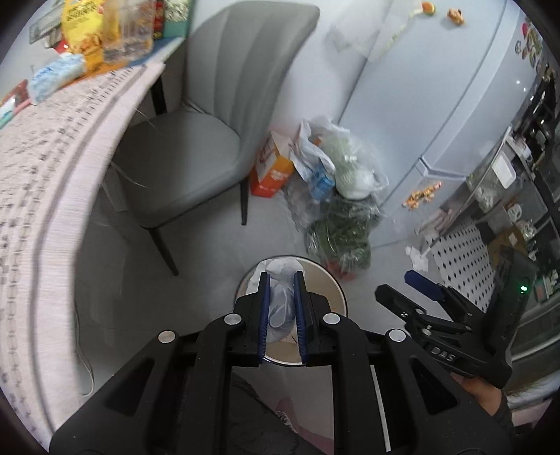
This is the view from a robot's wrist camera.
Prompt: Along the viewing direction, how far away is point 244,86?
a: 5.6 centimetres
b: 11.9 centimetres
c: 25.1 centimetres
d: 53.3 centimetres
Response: d: 53.3 centimetres

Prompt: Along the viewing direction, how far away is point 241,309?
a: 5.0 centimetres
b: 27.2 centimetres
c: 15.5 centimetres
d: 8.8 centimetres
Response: d: 8.8 centimetres

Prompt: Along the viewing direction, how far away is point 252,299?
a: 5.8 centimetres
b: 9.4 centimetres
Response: b: 9.4 centimetres

